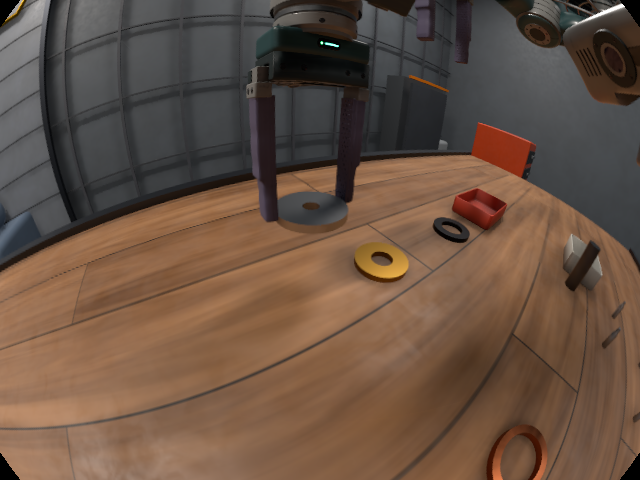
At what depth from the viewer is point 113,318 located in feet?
0.570

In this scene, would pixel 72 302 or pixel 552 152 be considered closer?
pixel 72 302

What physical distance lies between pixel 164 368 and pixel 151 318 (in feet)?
0.209

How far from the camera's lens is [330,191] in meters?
0.452

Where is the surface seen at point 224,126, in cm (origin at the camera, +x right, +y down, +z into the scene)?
(-98.5, -117.1, 205.1)

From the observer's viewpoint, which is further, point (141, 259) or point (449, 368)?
point (141, 259)

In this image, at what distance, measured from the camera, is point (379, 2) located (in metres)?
0.063

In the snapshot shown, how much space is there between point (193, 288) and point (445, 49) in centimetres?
532.2

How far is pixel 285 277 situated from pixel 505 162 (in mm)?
2679

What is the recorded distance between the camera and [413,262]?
282mm

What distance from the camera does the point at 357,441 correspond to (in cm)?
11.7

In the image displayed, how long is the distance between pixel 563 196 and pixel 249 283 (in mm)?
4693

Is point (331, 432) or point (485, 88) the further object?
point (485, 88)

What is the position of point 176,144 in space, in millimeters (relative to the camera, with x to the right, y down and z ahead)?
(-1426, -949, 1858)

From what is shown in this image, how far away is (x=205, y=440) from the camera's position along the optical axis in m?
0.106

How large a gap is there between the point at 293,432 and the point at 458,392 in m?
0.137

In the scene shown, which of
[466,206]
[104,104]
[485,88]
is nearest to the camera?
[466,206]

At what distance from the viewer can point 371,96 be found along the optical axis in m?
2.723

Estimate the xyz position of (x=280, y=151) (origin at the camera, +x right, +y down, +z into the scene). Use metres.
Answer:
(-0.466, -1.044, 2.569)

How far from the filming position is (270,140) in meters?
0.150

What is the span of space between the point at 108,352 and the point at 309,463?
0.209 m

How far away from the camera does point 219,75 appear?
5.642 ft

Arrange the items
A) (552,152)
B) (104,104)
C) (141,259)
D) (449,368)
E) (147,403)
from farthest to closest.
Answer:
(552,152) → (104,104) → (141,259) → (449,368) → (147,403)
